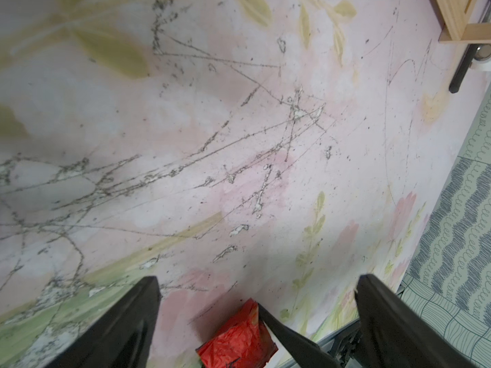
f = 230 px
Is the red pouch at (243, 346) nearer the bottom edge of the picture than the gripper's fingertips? Yes
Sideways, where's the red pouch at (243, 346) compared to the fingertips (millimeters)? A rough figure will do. Left 12 millimeters
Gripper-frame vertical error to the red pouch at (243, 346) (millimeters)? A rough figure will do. Down 124 millimeters
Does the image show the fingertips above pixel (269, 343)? Yes
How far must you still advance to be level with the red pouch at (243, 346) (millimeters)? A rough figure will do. Approx. 40 millimeters
